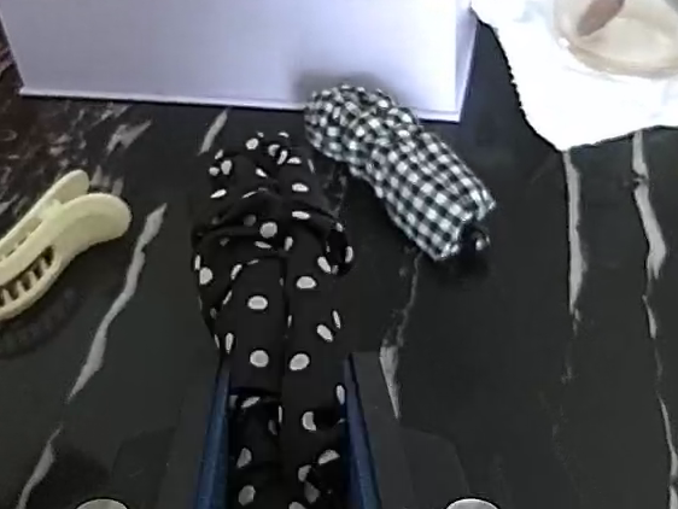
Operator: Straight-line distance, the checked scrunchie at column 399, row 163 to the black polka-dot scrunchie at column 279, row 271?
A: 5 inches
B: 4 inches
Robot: A
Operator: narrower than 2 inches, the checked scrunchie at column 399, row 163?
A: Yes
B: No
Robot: A
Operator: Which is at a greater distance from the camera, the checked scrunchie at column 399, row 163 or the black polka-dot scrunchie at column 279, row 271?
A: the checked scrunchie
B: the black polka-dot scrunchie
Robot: A
